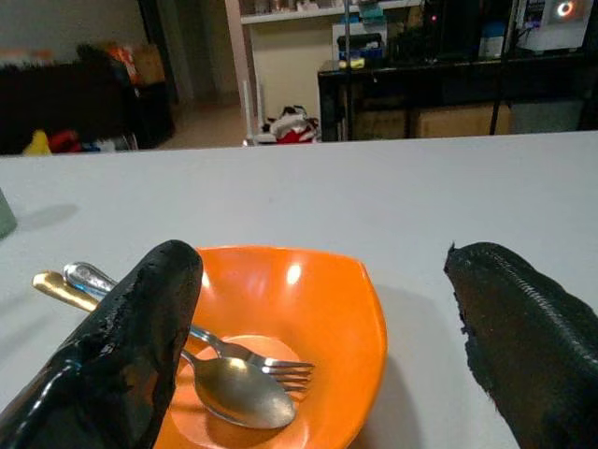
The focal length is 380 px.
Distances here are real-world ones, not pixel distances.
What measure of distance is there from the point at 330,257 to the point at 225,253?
0.078 meters

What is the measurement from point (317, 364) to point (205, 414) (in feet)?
0.238

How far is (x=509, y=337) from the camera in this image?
0.075m

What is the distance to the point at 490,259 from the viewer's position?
8.5 centimetres

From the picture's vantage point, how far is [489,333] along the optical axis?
3.27 inches

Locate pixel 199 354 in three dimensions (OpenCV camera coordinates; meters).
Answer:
(-0.066, 0.088, 0.249)

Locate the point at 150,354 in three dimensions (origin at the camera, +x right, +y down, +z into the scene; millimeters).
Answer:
(-27, 24, 69)

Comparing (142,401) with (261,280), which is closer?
(142,401)

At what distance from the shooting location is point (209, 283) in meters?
0.275

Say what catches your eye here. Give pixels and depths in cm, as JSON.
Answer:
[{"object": "fork", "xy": [251, 359], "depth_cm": 24.1}, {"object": "spoon", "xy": [233, 397], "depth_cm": 20.8}]

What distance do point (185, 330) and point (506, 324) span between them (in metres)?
0.071

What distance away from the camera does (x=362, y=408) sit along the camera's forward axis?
0.171 m

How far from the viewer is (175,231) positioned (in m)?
0.445

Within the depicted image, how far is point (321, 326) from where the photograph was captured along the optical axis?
0.246 metres

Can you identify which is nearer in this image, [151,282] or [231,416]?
[151,282]

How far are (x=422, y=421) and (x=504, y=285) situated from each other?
0.543ft

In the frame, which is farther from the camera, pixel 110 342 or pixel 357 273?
pixel 357 273

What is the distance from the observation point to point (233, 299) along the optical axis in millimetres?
276
